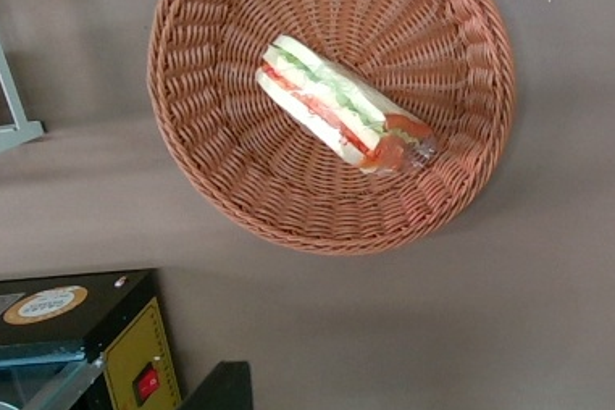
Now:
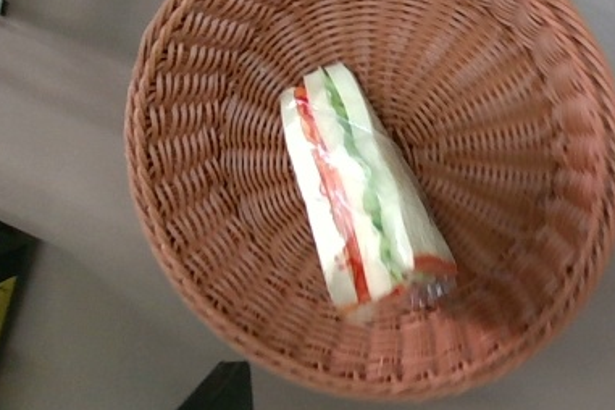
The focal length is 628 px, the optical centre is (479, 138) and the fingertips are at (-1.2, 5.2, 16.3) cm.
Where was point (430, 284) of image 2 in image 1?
[418, 146]
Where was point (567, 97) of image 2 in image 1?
out of view
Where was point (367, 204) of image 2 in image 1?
[340, 101]
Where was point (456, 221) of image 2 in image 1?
[413, 99]
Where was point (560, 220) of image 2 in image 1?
[475, 58]
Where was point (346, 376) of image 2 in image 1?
[397, 231]
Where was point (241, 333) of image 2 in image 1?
[316, 240]
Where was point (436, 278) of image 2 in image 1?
[418, 138]
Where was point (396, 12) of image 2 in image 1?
out of view
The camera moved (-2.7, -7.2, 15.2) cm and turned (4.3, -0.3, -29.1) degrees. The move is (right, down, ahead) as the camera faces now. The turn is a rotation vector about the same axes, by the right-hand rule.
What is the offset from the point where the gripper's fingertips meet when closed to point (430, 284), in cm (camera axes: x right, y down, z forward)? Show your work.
Same point in image 1: (418, 146)
Lens distortion: small
Without the rotation = (418, 146) rotated by (-4.3, 0.3, 29.1) degrees = (413, 161)
Shift in y = 161 - 284 = -123 px
Pixels from centre = 161 - 138 = 23 px
Depth = (focal length * move down - pixels from centre * move ahead) / shift = (628 * (-7.2) - 23 * 15.2) / (-123) = (-4521.6 - 349.6) / (-123) = -4871.2 / (-123) = 39.6 cm
Right of the camera = (x - centre x) * depth / focal length = (430 - 479) * 39.6 / 628 = -3.1 cm
Down from the camera = (y - centre y) * depth / focal length = (284 - 138) * 39.6 / 628 = 9.2 cm
From the fingertips = (right, down, depth) - fingertips = (-3.1, 9.2, 39.6) - (-1.2, 5.2, 16.3) = (-1.9, 4.0, 23.3) cm
Between the fingers? no
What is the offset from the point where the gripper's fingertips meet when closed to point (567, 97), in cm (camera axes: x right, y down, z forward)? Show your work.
Same point in image 1: out of view, so can't triangulate
Estimated depth ≈ 36.8 cm
Right of the camera = (x - centre x) * depth / focal length = (567 - 479) * 36.8 / 628 = 5.2 cm
Down from the camera = (y - centre y) * depth / focal length = (97 - 138) * 36.8 / 628 = -2.4 cm
From the fingertips = (right, down, depth) - fingertips = (5.2, -2.4, 36.8) - (-1.2, 5.2, 16.3) = (6.4, -7.6, 20.5) cm
Between the fingers? no
